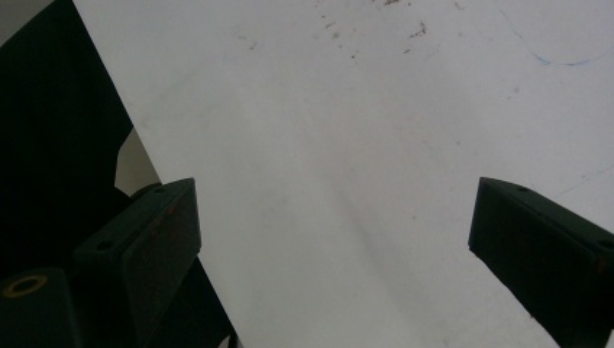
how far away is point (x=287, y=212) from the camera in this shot About 0.249 metres
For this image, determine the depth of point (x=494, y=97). About 0.236 metres
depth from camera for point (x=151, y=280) About 0.070 metres
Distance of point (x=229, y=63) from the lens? About 0.263 metres
